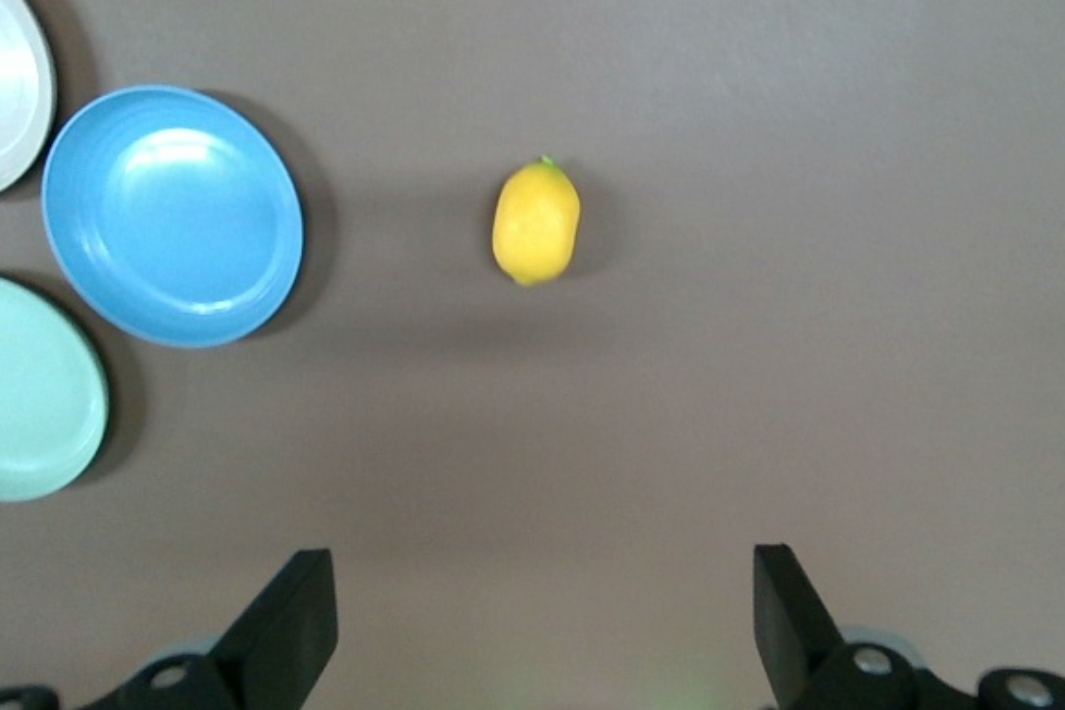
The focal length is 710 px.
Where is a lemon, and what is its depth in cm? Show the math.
Location: (536, 221)
Edge pixels: (523, 286), (548, 159)
Size in the image = sqrt((548 - 523)^2 + (286 - 159)^2) = 129 px
Actual size ≈ 9.3 cm
Distance = focal length * actual size / size in the image = 710 * 9.3 / 129 = 51.2 cm
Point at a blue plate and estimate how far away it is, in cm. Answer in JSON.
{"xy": [177, 217], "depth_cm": 55.7}
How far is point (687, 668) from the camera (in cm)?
64.9
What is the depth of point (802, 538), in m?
0.614
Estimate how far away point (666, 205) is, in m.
0.550
